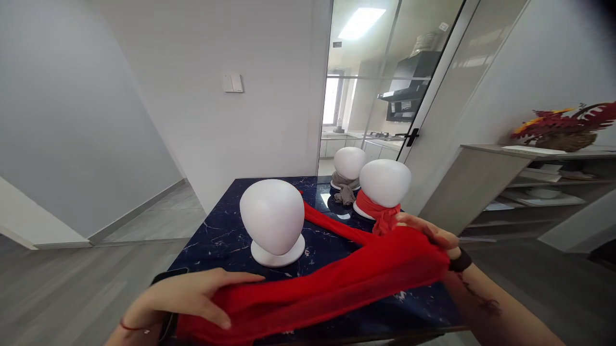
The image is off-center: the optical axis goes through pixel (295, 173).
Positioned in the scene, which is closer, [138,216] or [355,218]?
[355,218]

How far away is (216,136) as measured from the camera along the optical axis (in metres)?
0.76

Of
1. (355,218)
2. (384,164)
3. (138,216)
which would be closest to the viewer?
(384,164)

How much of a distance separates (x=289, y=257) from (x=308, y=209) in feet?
0.79

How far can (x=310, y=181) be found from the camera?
2.953 ft

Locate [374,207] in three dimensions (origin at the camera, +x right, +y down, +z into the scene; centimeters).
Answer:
(28.7, 16.3, 54.2)

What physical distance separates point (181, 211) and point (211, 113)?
1.74 metres

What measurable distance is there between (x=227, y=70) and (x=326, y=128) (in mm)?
2918

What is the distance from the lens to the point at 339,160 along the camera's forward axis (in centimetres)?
75.6

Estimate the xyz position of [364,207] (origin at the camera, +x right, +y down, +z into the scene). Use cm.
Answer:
(26.6, 17.5, 57.9)

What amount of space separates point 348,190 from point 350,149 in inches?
10.41

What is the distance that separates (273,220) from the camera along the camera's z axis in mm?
319

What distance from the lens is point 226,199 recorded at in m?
0.73

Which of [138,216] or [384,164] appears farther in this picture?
[138,216]

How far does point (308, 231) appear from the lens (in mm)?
523

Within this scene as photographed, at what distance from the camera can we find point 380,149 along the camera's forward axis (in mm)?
2227

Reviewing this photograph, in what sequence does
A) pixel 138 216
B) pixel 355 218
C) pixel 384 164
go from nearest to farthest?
pixel 384 164
pixel 355 218
pixel 138 216

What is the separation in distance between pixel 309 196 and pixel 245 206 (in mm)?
423

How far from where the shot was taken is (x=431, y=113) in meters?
1.03

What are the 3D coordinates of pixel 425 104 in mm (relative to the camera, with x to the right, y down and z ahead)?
(880, -620, 1013)

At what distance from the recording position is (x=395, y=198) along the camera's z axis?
49.0 cm

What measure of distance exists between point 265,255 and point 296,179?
590mm
